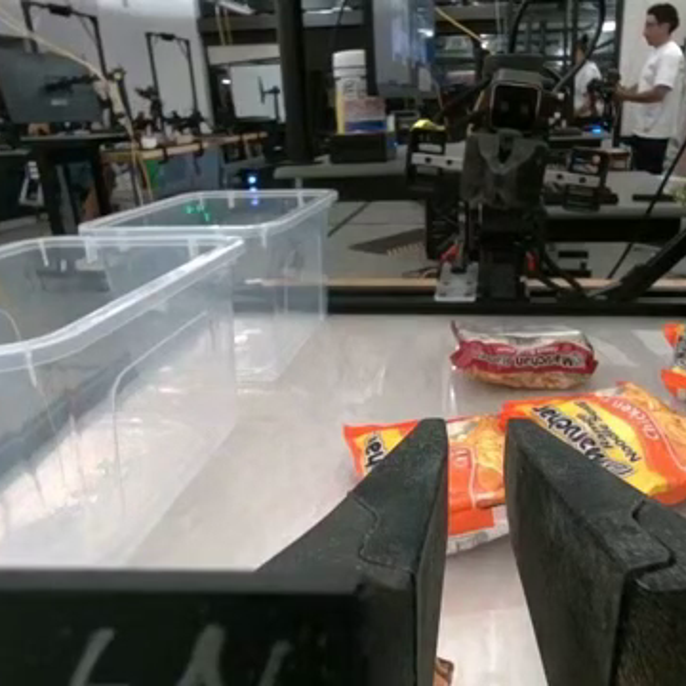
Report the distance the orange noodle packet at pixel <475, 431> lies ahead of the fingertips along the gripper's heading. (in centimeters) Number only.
26.5
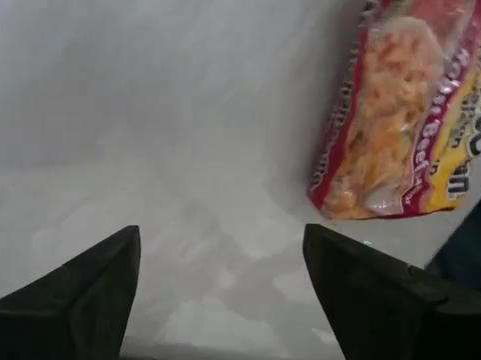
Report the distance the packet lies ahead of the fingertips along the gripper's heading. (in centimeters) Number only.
5.3
